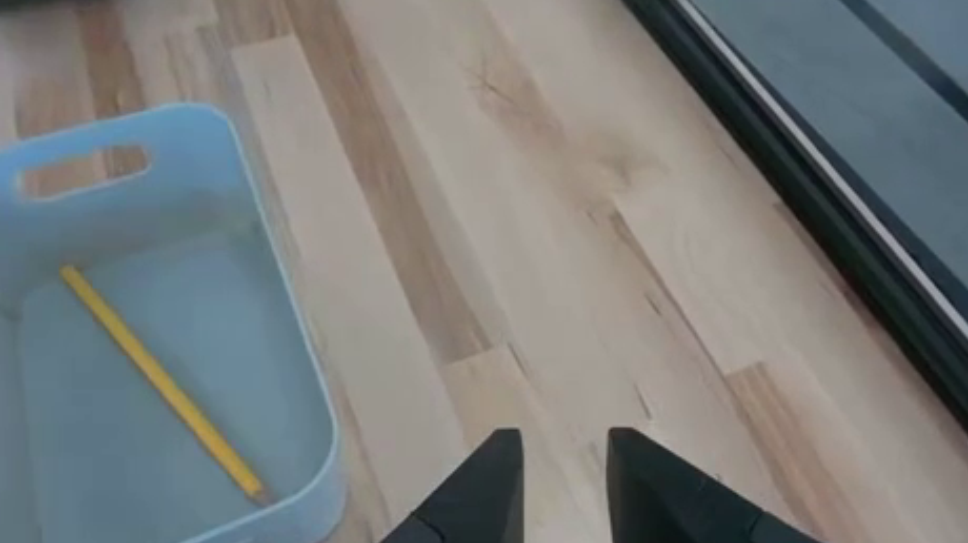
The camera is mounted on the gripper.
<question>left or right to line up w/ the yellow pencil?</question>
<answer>With the gripper as reference, the yellow pencil sits to the left.</answer>
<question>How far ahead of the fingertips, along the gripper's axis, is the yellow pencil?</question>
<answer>In the pointing direction, the distance still to close between the jaws and the yellow pencil is 22.5 cm.</answer>
